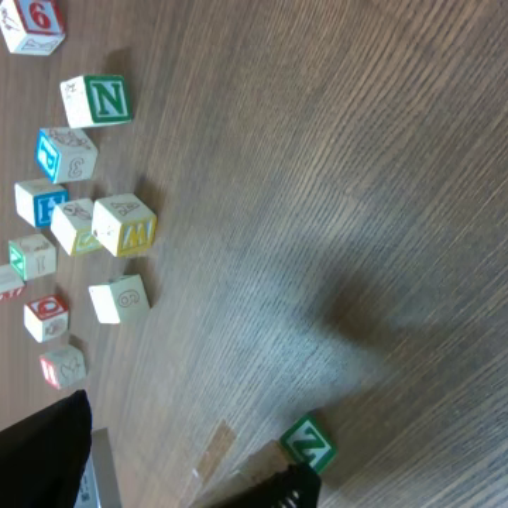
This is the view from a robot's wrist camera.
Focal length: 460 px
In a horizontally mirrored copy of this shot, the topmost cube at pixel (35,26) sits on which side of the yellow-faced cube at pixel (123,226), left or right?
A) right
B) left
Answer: A) right
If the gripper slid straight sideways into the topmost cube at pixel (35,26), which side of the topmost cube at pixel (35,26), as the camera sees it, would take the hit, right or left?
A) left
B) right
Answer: B) right
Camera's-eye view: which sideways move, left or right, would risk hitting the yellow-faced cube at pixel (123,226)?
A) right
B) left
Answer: B) left
